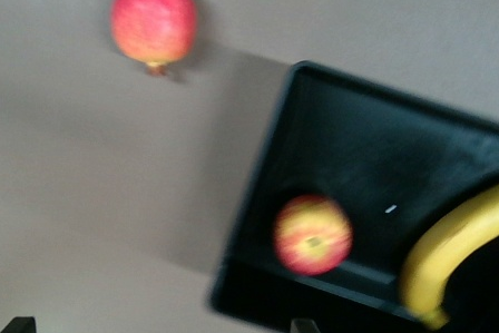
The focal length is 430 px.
**Range to the apple at pixel column 312, row 226 (centimetres)?**
That's 39.8 cm.

**Range to the banana (centimetres)?**
That's 40.6 cm.

**I'd like to know the width of the apple at pixel column 312, row 226. (Unit: centimetres)**
My estimate is 7.1 cm.

